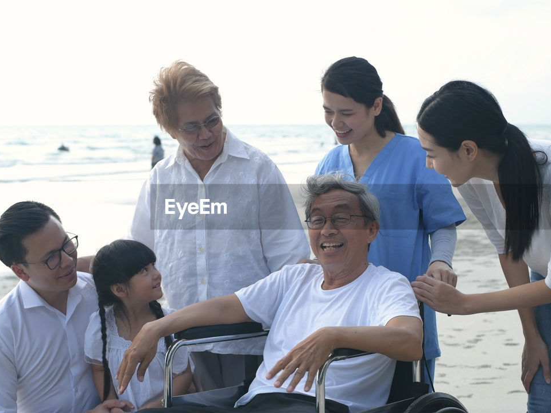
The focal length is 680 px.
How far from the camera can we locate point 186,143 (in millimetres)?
2373

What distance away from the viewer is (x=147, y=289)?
229 centimetres

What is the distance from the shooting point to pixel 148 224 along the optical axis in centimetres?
258

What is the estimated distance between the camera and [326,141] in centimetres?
3322

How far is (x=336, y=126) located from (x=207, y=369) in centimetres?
101

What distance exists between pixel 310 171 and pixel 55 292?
15970mm

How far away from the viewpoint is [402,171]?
2303mm

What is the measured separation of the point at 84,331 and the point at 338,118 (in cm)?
111

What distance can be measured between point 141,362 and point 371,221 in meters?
0.85

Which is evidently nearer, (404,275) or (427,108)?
(427,108)

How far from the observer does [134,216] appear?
260cm

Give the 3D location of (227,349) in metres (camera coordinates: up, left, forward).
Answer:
(-0.51, 0.17, 2.42)

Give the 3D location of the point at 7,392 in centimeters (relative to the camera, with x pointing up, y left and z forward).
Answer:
(-57, 82, 205)

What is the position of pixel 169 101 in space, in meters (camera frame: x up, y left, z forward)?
(0.36, 0.37, 2.33)

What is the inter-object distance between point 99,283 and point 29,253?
10.7 inches

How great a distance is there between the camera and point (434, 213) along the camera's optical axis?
2.26m

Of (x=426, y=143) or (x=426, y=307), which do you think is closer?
(x=426, y=143)

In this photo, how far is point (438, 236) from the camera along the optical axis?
89.0 inches

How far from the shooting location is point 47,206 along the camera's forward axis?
2.21 metres

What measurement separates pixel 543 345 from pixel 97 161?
66.9 feet
